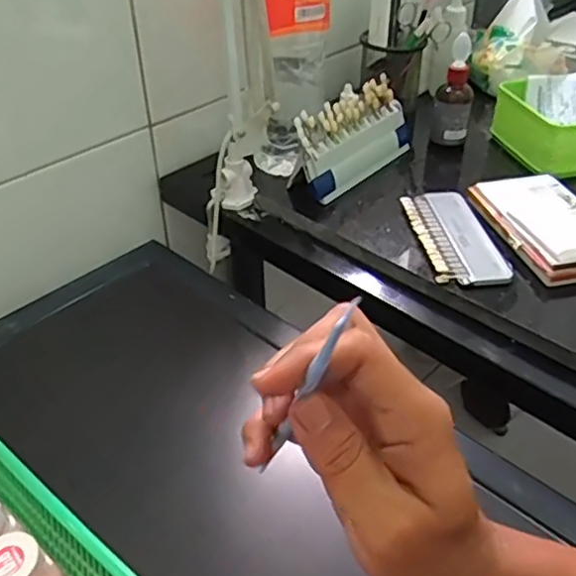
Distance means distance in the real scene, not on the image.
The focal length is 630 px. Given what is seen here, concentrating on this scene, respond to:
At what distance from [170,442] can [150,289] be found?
0.488ft

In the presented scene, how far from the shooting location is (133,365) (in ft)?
1.990

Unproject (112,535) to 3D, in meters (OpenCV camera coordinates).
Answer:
(-0.158, 0.223, 0.572)

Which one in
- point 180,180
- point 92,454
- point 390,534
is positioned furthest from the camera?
point 180,180

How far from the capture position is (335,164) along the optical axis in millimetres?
659

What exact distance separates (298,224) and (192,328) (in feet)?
0.499

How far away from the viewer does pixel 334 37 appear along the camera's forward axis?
1.057m

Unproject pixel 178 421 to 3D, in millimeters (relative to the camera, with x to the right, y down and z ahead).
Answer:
(-103, 126, 599)

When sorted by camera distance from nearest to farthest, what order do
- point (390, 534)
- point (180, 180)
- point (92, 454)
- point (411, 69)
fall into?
point (390, 534) < point (92, 454) < point (180, 180) < point (411, 69)

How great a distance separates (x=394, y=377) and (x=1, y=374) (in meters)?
0.443

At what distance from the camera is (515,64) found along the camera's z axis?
0.856 m

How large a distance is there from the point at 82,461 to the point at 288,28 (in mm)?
472

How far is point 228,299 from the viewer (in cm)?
64.4

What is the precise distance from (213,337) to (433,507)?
0.367m

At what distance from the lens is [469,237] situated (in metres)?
0.594

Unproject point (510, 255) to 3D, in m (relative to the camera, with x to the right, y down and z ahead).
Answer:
(0.208, -0.031, 0.591)

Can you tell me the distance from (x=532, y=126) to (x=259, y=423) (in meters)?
0.536

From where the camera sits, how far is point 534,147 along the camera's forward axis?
69.2 centimetres

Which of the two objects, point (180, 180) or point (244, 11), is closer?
point (244, 11)

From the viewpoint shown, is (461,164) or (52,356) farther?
(461,164)

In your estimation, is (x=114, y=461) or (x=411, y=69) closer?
(x=114, y=461)

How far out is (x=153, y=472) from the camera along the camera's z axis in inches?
23.23

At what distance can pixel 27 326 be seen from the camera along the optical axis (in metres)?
0.603
